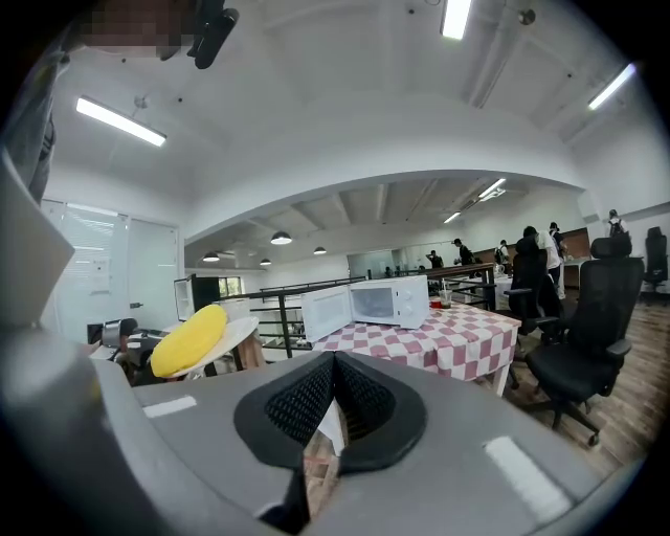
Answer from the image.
I'm checking: the table at pixel (449, 336) further than 0.3 metres from the camera? Return a boolean.
Answer: true
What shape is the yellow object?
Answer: The yellow object is a rounded oval.
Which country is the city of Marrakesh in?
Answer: Morocco
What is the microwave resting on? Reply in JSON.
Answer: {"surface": "table with a checkered cloth"}
Report the depth value at the spot at pixel (366, 128). I need it in m. A rough figure will do.
Answer: approx. 1.7 metres
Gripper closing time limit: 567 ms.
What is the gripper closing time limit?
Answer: The gripper closing time limit is 567 ms.
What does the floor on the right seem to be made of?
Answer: The floor seems to be made of wood or wood-look planks.
